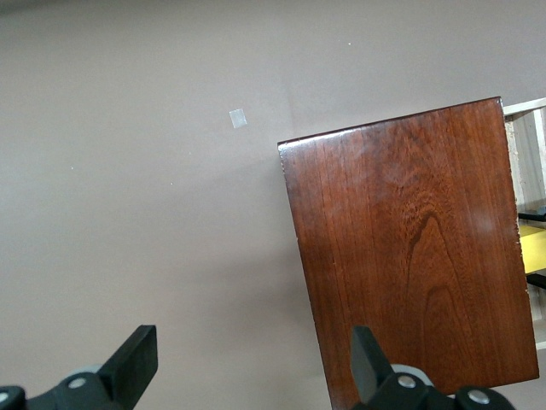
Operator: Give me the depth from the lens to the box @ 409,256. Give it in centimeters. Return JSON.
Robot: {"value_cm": 38.6}
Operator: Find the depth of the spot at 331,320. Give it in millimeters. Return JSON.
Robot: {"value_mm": 396}
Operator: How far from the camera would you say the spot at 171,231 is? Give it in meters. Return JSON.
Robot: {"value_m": 0.599}
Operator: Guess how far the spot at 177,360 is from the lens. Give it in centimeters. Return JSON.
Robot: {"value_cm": 62.4}
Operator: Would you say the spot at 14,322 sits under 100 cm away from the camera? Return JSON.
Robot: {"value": true}
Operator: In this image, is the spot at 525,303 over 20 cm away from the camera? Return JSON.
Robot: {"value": true}
